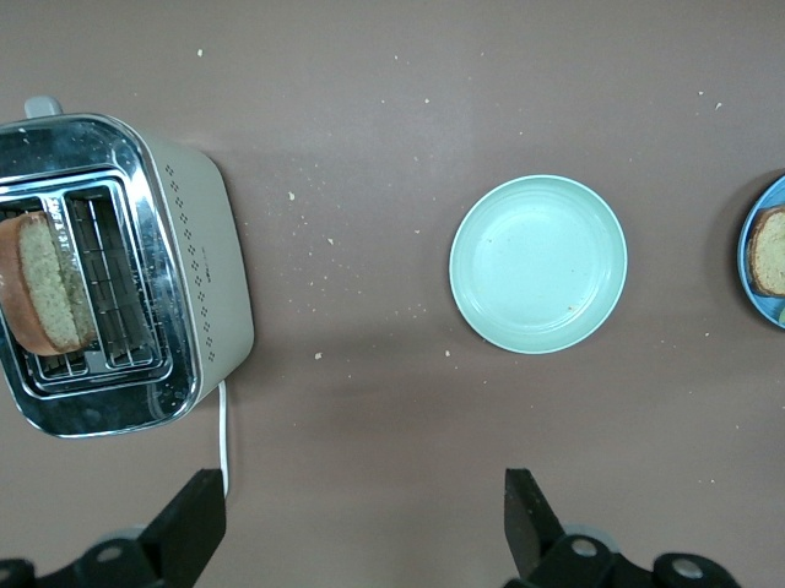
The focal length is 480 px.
**Would the fingertips undershoot the level of the toaster were the gripper moved 4.3 inches forward along its axis? Return a boolean.**
True

**I need the toaster at the blue plate at x=537, y=257. Do I move it left or right in the picture?**
Right.

**To steer the gripper away from the toaster, which vertical direction in the image is correct?**
Down.

